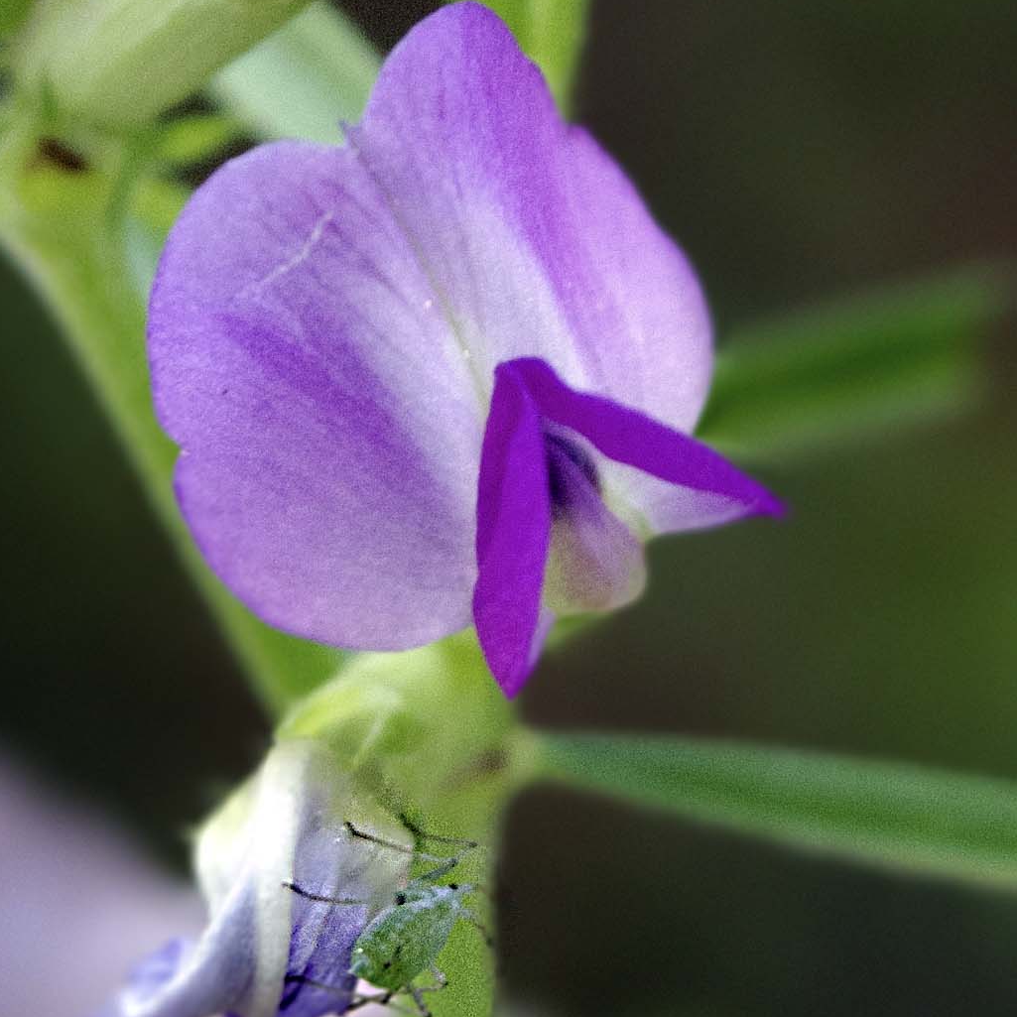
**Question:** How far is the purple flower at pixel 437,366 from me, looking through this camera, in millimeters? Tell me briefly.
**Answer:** The purple flower at pixel 437,366 is at a depth of 78 mm.

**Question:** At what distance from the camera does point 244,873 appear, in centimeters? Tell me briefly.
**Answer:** Point 244,873 is at a depth of 8.1 cm.

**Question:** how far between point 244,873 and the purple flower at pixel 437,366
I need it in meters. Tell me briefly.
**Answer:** As the crow flies, point 244,873 to the purple flower at pixel 437,366 is 0.013 m.

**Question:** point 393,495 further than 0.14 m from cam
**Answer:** No.

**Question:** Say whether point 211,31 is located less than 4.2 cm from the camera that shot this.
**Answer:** No.

